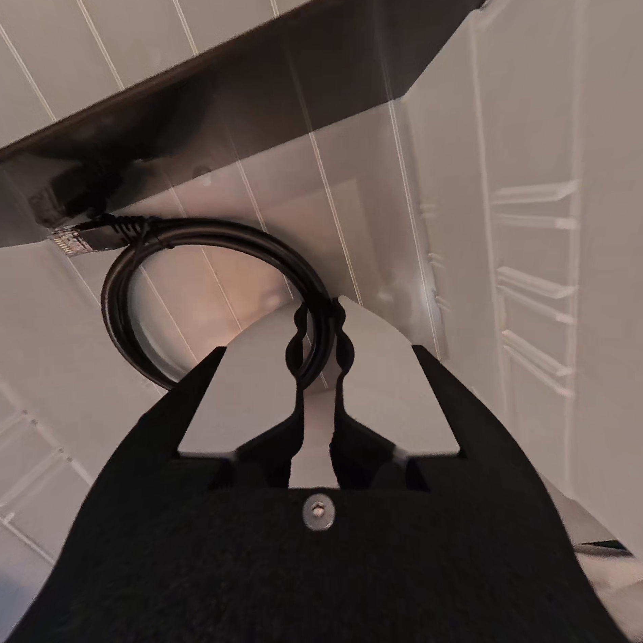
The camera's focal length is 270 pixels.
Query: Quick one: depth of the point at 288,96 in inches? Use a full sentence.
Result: The photo places the point at 288,96 at a depth of 3.1 inches.
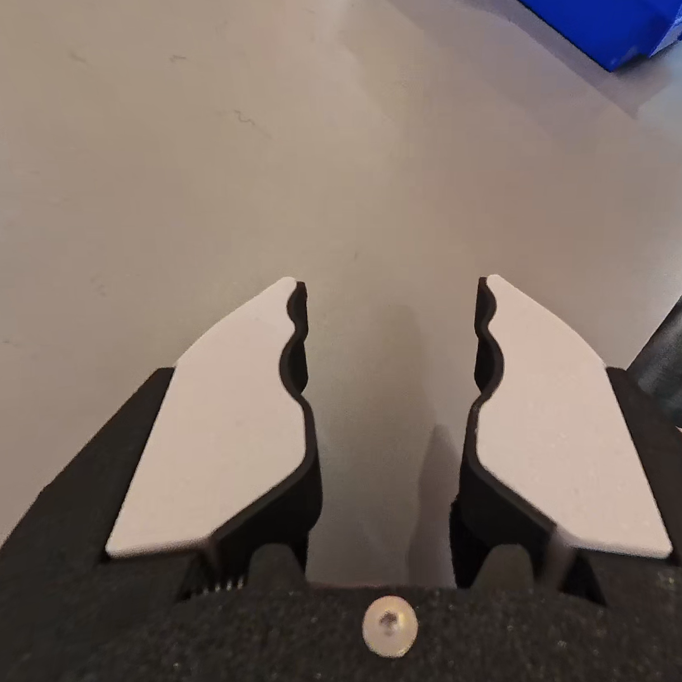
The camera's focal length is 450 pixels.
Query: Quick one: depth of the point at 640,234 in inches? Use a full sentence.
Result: The photo places the point at 640,234 at a depth of 9.7 inches.
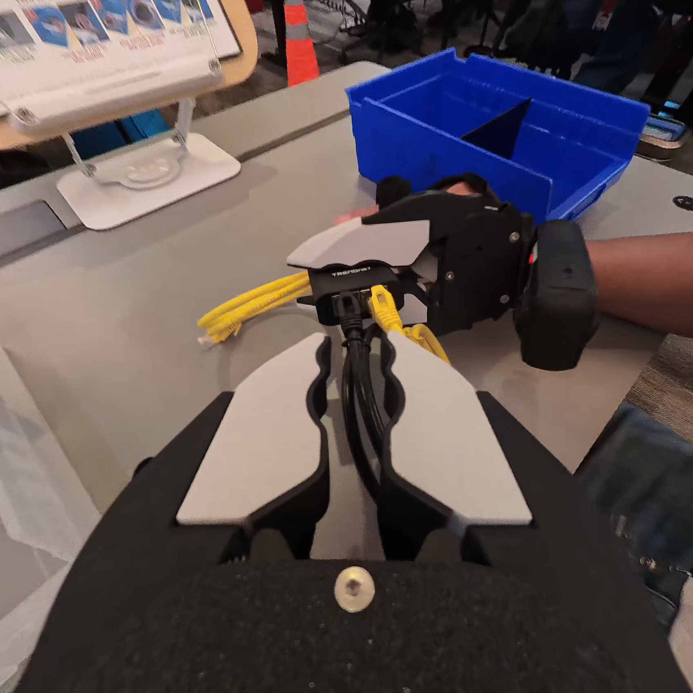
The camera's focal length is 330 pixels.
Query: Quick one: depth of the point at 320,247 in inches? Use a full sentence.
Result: The photo places the point at 320,247 at a depth of 8.2 inches.
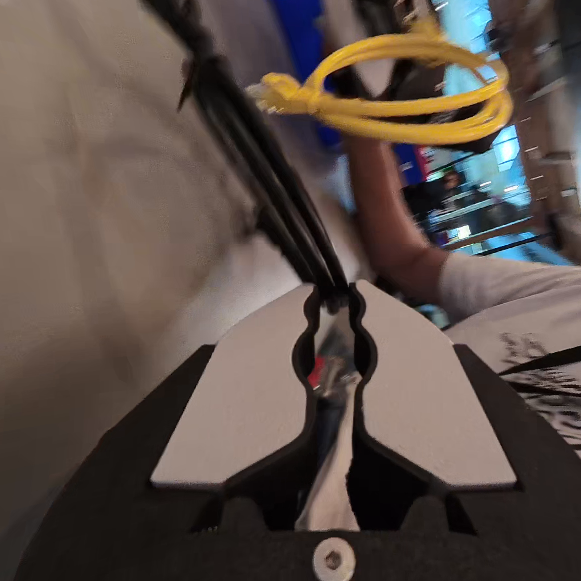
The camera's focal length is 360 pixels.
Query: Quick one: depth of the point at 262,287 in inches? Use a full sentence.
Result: The photo places the point at 262,287 at a depth of 8.9 inches.
